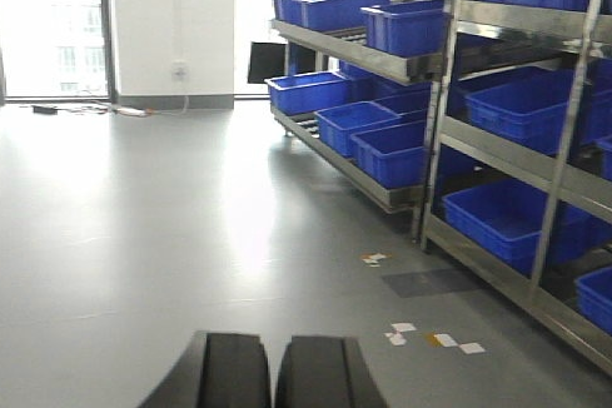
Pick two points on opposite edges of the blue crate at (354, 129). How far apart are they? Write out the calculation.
Real size ~ 41.1 cm
Opposite edges: (319, 137), (399, 119)
Apparent size = sqrt((399 - 319)**2 + (137 - 119)**2) = 82 px
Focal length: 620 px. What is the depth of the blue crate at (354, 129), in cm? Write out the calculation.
Depth = focal length * real size / apparent size = 620 * 41.1 / 82 = 310.8 cm
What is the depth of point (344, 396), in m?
0.094
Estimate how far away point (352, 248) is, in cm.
252.5
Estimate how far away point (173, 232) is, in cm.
262.1
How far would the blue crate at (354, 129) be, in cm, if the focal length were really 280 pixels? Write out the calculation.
Depth = focal length * real size / apparent size = 280 * 41.1 / 82 = 140.3 cm
